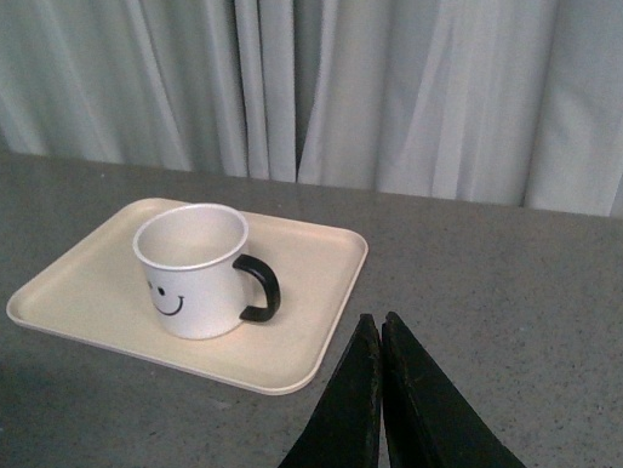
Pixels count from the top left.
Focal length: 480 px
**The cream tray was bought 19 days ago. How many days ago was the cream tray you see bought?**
The cream tray was bought 19 days ago.

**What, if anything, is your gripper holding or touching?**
My gripper isn't holding or touching any object.

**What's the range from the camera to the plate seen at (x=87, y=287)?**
Roughly 49.6 cm.

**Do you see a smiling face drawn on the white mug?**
Yes, it has one.

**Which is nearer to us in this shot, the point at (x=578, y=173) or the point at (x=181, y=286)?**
The point at (x=181, y=286).

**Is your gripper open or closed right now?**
Closed.

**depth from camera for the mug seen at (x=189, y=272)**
Roughly 37.2 cm.

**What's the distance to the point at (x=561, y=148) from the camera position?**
Roughly 52.6 cm.

